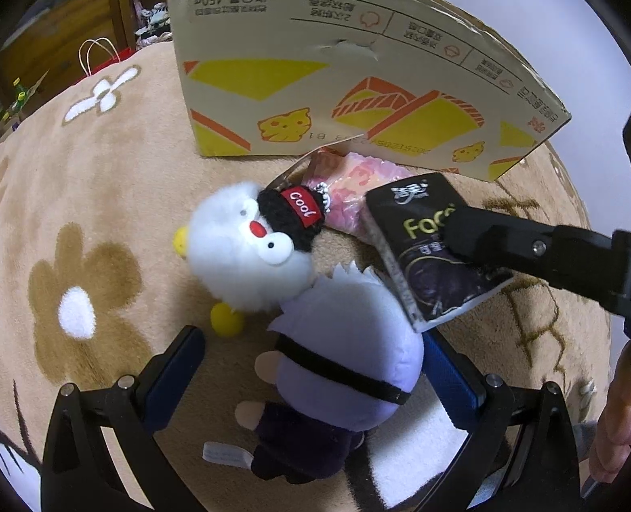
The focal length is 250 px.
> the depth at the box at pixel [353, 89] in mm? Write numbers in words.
ninety-five millimetres
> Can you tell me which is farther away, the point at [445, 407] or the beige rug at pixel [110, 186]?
the beige rug at pixel [110, 186]
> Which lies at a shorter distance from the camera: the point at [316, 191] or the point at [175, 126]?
the point at [316, 191]
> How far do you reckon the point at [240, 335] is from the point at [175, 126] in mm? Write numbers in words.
one hundred forty-four millimetres
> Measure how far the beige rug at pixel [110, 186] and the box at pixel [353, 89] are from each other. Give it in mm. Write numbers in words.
one hundred fifty-four millimetres
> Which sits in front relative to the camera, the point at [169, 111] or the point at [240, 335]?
the point at [240, 335]
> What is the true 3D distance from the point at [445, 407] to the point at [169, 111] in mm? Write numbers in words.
two hundred thirty-nine millimetres
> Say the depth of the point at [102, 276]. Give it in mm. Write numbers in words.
one hundred one millimetres
